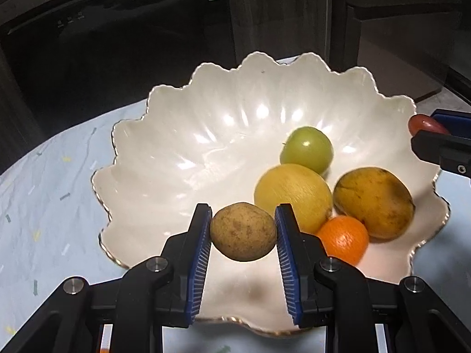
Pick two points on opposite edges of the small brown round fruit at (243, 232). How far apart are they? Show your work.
Real size: about 2.4 cm
Endpoints: (243, 202), (243, 262)
Apparent size = 262 - 202 = 60 px
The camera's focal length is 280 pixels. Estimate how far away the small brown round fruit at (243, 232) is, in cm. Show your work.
Depth = focal length * real size / apparent size = 280 * 2.4 / 60 = 11.2 cm
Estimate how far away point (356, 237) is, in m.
0.17
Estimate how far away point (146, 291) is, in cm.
6.3
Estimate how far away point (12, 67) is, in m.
0.51
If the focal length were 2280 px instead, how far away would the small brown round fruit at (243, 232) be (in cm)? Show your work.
Depth = focal length * real size / apparent size = 2280 * 2.4 / 60 = 91.2 cm
